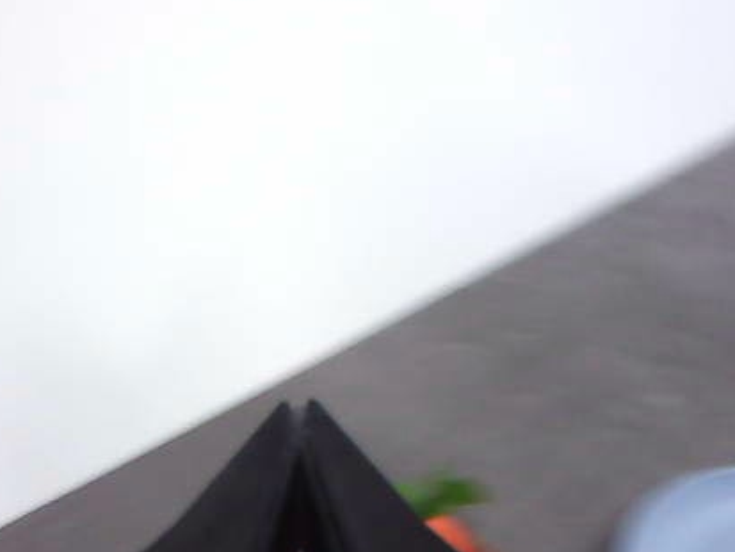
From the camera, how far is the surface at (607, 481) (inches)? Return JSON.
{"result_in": 25.8}
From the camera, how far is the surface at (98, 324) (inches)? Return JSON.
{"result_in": 28.4}
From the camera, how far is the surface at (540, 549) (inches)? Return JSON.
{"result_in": 24.0}
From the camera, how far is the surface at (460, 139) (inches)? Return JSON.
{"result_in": 34.6}
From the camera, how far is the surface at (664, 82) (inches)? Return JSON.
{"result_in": 40.1}
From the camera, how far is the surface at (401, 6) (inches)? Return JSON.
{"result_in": 30.6}
